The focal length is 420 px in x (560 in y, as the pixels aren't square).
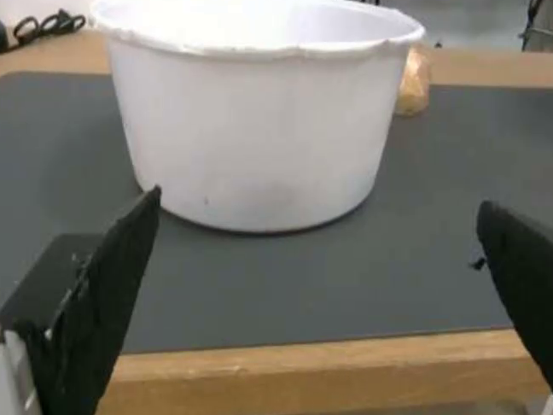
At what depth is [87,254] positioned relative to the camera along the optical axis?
9.4 cm

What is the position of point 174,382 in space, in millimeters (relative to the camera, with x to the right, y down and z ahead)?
(-45, 59, 185)

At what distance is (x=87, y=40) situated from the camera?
0.680m

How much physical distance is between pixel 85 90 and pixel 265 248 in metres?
0.320

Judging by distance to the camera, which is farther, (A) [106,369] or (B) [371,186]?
(B) [371,186]

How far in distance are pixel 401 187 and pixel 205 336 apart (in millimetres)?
197

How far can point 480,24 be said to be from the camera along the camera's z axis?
293.9 cm

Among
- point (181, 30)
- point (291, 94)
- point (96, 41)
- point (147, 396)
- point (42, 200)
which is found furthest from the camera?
point (96, 41)

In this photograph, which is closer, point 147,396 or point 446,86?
point 147,396

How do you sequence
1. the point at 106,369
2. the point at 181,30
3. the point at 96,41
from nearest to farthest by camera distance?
the point at 106,369
the point at 181,30
the point at 96,41

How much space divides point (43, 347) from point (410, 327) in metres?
0.179

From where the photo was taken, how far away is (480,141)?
416 mm

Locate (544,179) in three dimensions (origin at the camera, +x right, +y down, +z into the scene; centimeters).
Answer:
(23.6, -1.8, 35.6)

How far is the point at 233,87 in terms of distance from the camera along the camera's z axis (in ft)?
0.735

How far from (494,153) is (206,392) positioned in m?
0.334

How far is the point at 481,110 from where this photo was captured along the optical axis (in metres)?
0.496

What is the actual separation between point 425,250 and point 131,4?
0.268 m

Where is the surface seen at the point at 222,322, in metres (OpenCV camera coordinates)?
(-0.027, 0.043, 0.209)

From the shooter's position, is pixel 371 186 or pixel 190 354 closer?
pixel 190 354

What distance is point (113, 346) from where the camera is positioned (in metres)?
0.100

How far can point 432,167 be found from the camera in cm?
36.3

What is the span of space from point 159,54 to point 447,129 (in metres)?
0.326

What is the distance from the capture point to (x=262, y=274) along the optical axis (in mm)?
240
